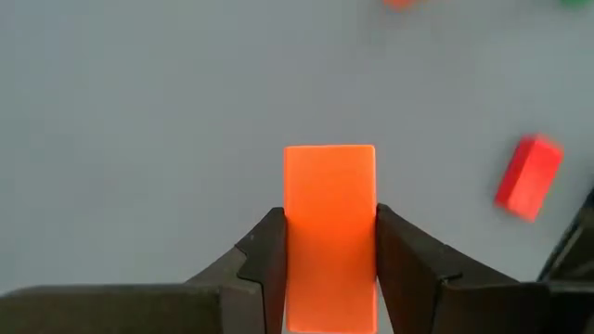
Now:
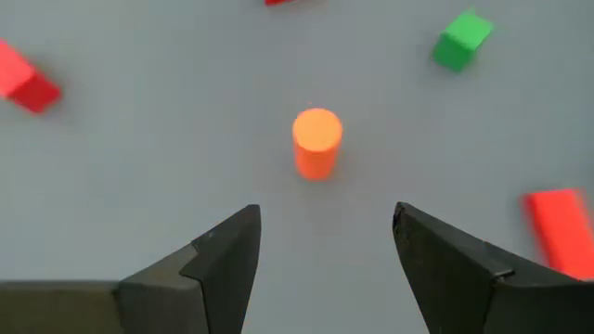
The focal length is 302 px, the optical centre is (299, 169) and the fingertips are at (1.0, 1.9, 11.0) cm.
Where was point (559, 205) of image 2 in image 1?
[543, 159]
